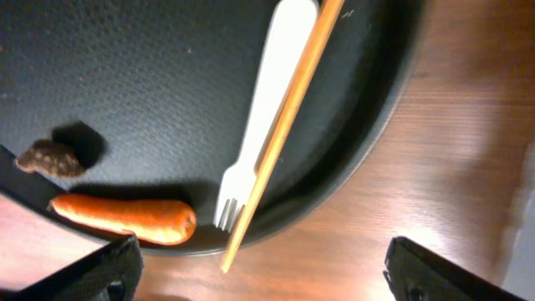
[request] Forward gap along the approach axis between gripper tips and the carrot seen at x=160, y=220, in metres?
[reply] 0.080 m.
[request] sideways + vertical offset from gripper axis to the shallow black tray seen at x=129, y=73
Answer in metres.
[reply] Left by 0.090 m, up by 0.043 m.
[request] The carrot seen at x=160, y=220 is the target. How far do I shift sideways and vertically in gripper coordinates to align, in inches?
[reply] Left by 2.9 in, down by 2.1 in.
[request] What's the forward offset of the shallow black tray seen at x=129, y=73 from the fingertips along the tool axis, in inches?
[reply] 4.3 in.
